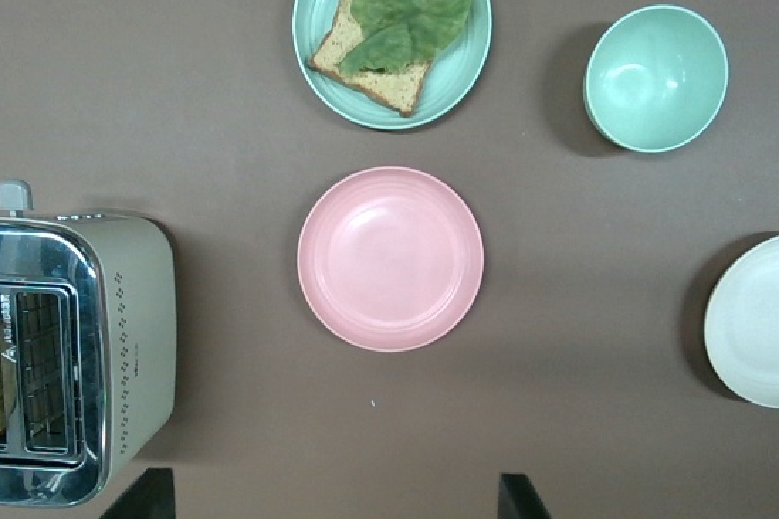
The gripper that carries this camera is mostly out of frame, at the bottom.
| the toaster at 78,285 up/down offset (gripper frame) | Up by 4.5 centimetres |
| fingers to the toaster at 78,285 forward along the gripper's axis | 28.2 centimetres |
| the toaster at 78,285 L/R of the jaws | Left |
